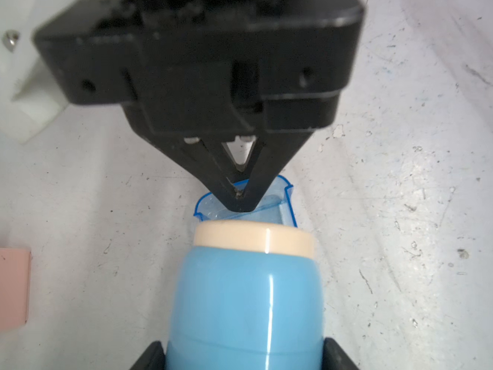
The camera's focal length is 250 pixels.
The gap from the gripper tips to the sharpener is around 3.1 cm.
